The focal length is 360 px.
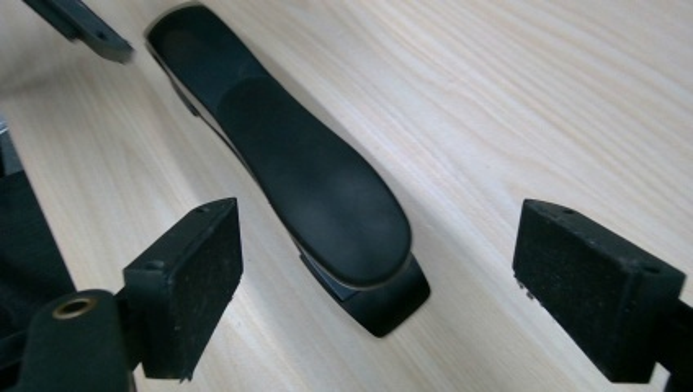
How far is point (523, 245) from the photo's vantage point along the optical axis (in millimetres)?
95

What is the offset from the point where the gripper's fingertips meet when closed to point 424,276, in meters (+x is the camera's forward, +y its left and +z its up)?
(0.072, -0.032, -0.036)

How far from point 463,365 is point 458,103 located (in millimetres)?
156

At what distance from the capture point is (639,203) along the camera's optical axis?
0.196 meters

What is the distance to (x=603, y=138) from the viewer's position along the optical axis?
0.695 ft

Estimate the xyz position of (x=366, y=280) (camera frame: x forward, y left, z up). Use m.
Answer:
(0.103, -0.006, -0.024)

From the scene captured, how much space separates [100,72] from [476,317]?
323 millimetres

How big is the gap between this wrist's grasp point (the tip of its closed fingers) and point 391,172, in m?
0.112

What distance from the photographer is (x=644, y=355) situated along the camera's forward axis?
0.215 ft

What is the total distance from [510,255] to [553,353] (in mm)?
51

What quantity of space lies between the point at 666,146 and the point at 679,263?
0.070 meters

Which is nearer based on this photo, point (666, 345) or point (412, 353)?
point (666, 345)

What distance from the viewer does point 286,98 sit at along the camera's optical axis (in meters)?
0.134

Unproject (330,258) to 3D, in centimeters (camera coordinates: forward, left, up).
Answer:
(10.5, 0.4, -1.9)

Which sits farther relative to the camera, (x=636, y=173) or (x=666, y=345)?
(x=636, y=173)

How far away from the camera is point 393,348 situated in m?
0.185

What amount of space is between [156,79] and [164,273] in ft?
0.844

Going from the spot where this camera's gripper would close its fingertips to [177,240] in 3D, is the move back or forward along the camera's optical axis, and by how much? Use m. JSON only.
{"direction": "back", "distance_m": 0.037}

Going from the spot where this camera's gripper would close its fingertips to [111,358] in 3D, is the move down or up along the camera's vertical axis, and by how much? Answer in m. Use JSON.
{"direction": "down", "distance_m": 0.017}

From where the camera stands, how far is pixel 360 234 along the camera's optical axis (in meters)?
0.106

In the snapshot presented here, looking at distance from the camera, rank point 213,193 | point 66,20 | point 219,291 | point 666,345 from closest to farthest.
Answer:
1. point 666,345
2. point 219,291
3. point 66,20
4. point 213,193

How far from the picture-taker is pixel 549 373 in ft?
0.566

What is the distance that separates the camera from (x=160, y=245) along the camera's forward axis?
0.239 feet

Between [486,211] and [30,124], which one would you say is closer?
[486,211]

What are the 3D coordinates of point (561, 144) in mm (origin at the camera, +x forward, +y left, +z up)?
(214, -130, 31)

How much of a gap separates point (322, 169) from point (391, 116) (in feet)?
0.431

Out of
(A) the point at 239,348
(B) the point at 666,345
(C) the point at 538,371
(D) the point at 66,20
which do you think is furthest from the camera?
(A) the point at 239,348
